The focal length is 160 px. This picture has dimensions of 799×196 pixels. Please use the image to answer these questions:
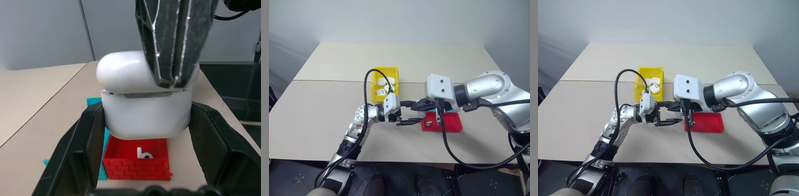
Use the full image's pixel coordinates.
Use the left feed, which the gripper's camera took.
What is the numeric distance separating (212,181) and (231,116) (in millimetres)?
215

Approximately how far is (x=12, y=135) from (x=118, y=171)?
23.6 centimetres

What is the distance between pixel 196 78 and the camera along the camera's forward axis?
2.65 inches

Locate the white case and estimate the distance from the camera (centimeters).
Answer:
(147,110), 8.2 centimeters

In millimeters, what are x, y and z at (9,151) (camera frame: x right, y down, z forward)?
(-193, 84, 253)

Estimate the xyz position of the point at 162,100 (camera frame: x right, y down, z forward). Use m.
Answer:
(0.016, 0.000, 0.080)

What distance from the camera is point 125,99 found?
8.0 centimetres

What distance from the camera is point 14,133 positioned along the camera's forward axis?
29.5 cm

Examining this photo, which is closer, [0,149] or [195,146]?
[195,146]

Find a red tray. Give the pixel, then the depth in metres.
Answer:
(137, 163), 0.164 metres

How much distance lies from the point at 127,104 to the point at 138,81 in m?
0.016

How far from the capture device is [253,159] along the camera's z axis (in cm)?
5.6

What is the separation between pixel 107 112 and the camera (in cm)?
8.6

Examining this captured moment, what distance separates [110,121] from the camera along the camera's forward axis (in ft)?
0.286

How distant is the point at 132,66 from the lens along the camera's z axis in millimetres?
69

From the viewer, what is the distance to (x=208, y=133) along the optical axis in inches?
2.75

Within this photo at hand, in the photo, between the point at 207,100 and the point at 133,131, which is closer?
the point at 133,131

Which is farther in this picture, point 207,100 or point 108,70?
point 207,100

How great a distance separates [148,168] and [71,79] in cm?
42.8
